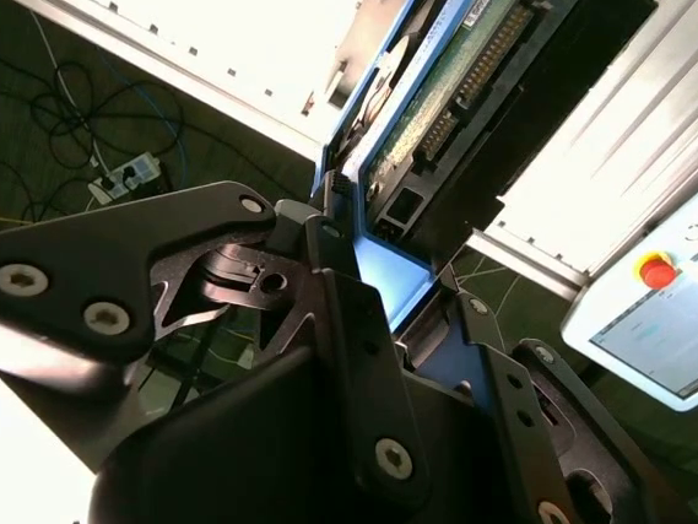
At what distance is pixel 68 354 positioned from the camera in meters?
0.06

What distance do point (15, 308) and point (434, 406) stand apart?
0.229 feet

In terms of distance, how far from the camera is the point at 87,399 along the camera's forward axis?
67mm

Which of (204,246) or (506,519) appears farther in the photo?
(204,246)

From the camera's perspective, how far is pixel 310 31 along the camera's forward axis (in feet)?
1.43

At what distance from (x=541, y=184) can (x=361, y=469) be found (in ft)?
1.61

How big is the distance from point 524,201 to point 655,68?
0.532ft

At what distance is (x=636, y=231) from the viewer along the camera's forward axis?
0.52 metres

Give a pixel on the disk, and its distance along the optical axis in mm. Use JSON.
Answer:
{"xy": [458, 76], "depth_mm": 120}

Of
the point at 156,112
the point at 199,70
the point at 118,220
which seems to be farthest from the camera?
the point at 156,112

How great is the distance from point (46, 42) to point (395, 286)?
1465 mm

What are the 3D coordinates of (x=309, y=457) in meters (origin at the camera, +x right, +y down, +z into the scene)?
(-0.006, 0.028, 0.069)

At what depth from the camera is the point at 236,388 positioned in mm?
72

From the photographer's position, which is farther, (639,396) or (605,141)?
(639,396)

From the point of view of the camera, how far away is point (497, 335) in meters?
0.12

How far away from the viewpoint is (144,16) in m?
0.43

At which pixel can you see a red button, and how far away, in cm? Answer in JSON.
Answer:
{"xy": [656, 273], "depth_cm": 48.7}

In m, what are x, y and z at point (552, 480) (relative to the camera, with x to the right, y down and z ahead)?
(0.034, 0.036, 0.081)

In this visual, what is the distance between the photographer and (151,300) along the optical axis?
7.5 cm
